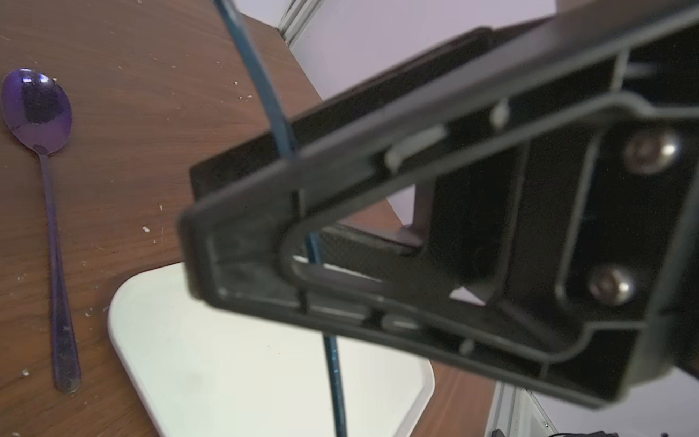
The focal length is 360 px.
Say the depth of the surface at (120,340). Answer in centimeters.

22.6cm

Farther one, the surface at (80,0) or the surface at (232,370)?

The surface at (80,0)

Find the distance between the surface at (129,261) and the surface at (232,370). Answer in centimeters.

10.9cm

